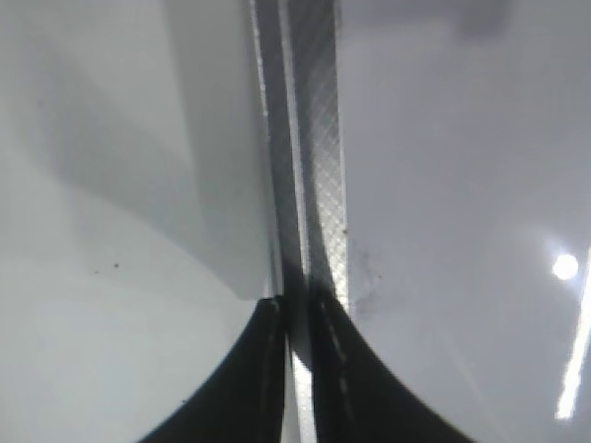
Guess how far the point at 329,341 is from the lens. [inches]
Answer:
3.7
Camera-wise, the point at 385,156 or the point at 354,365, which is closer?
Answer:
point at 354,365
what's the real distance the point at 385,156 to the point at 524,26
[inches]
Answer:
2.3
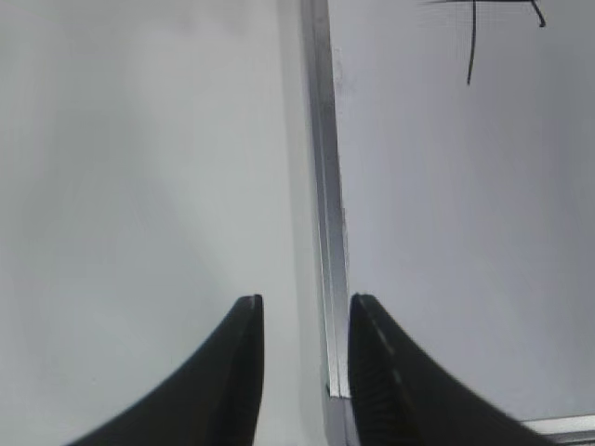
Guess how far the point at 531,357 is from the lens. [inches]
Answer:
13.9
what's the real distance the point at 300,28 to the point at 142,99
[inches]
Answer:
5.0
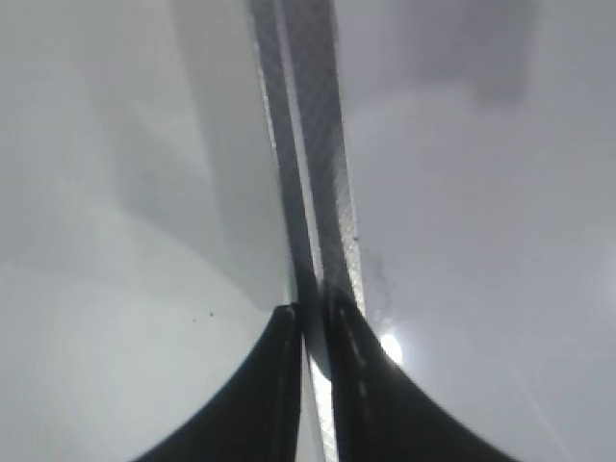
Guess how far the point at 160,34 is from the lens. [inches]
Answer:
5.3
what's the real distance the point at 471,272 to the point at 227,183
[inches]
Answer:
3.7
